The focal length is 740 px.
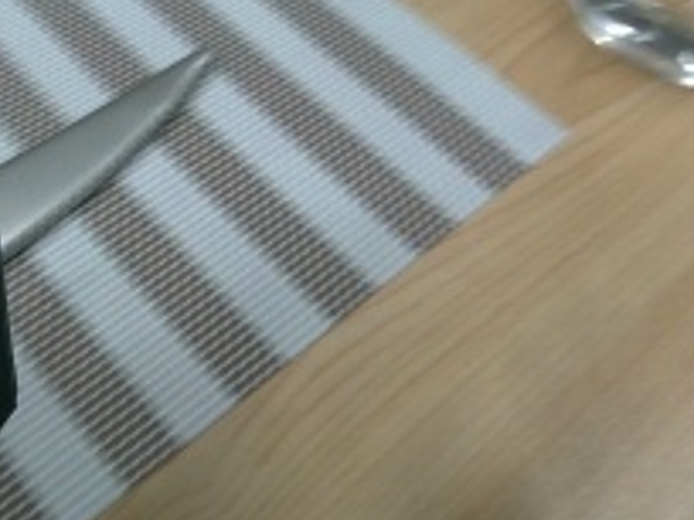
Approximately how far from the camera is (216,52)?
6.53 inches

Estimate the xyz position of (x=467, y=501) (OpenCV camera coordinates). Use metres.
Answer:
(0.019, 0.040, 0.124)

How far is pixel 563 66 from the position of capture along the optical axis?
0.177 m

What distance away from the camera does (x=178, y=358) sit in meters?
0.129

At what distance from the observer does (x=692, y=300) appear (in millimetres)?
149

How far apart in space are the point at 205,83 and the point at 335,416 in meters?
0.079

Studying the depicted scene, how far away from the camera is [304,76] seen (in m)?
0.165

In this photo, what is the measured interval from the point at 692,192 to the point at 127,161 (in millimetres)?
119

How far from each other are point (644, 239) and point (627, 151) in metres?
0.023

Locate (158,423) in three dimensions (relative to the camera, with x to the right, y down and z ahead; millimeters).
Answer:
(-32, 27, 123)

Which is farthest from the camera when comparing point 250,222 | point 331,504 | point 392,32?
point 392,32

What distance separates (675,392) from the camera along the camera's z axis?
13.9cm

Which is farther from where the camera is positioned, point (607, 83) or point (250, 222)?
point (607, 83)

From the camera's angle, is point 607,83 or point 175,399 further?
point 607,83

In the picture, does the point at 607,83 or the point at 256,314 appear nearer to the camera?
the point at 256,314

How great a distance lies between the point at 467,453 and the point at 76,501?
0.213 feet

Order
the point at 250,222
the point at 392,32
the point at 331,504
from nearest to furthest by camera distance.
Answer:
1. the point at 331,504
2. the point at 250,222
3. the point at 392,32

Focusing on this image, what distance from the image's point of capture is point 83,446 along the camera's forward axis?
0.390 ft

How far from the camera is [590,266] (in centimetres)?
15.0

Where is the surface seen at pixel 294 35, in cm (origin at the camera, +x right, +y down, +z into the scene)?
(-1.3, -5.3, 17.1)

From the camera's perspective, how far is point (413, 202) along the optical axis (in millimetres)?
152

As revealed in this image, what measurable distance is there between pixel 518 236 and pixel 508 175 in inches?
0.59
